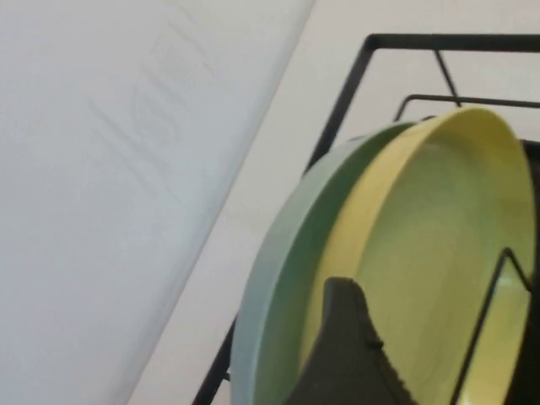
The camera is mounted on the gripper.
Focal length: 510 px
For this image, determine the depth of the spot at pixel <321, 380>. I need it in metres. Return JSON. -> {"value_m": 0.072}
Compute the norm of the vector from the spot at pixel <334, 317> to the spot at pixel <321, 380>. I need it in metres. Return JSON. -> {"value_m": 0.021}
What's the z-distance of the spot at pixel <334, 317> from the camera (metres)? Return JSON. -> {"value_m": 0.092}
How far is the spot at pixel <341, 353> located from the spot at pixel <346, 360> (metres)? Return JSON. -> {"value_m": 0.002}
